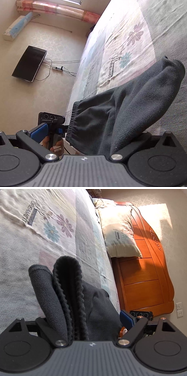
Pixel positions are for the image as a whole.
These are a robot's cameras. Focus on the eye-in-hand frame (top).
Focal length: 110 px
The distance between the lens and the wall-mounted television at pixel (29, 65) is 1.71 m.
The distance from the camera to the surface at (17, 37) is 1.82 m.
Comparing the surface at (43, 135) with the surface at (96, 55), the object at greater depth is the surface at (96, 55).
